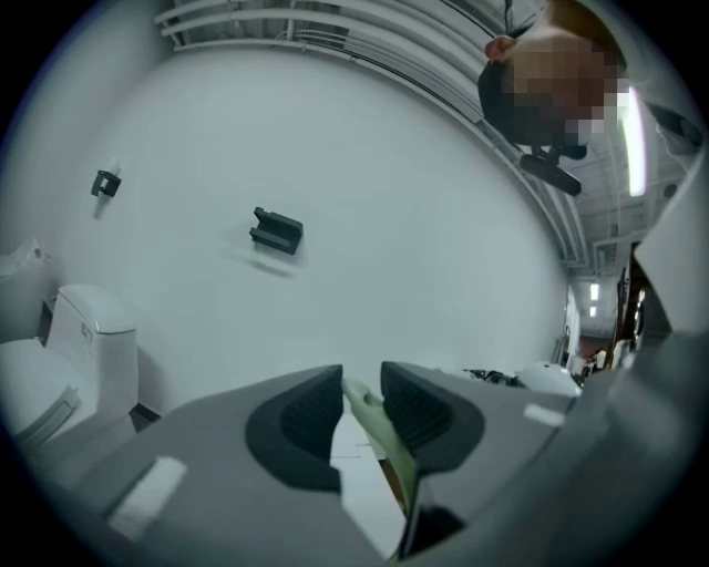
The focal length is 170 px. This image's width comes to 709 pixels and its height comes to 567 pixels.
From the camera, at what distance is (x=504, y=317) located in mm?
1012

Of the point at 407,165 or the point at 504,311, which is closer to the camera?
the point at 407,165

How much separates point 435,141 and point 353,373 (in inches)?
59.04

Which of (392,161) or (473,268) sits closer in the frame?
(392,161)

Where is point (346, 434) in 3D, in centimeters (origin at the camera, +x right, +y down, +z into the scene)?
(-4.2, 49.6, 43.5)

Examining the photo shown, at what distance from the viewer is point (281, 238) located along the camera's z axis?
52.9 cm

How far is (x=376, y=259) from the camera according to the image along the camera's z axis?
713 millimetres

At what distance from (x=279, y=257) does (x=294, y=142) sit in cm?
56.3

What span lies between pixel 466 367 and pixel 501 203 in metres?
1.35

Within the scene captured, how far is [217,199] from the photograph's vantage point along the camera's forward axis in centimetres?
52.0

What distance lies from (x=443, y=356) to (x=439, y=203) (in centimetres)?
85.5

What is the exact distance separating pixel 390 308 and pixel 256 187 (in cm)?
77.3

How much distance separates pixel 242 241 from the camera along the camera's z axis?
555 mm

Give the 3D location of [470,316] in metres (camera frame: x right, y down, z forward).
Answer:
(0.663, 0.195, 0.880)

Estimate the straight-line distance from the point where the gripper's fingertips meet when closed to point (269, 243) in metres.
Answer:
0.58

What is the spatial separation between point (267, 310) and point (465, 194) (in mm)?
1319

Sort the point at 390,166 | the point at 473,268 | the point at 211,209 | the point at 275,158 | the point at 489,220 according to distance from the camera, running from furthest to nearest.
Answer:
the point at 489,220, the point at 473,268, the point at 390,166, the point at 275,158, the point at 211,209

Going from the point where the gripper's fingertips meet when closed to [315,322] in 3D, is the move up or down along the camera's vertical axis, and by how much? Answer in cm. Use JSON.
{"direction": "down", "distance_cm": 10.0}

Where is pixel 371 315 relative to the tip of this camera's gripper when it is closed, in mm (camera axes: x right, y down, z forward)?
(46, 81, 588)

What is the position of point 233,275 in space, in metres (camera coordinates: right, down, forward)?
(-0.474, -0.032, 0.542)

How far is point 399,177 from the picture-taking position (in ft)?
2.52

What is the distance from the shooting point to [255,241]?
572 millimetres

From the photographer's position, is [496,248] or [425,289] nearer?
[425,289]

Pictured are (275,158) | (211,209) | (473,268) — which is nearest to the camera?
(211,209)

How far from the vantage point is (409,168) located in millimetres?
794

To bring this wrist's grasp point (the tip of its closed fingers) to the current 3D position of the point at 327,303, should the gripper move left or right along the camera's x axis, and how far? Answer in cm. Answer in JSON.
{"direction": "left", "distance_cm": 13.2}

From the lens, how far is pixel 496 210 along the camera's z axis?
3.442ft
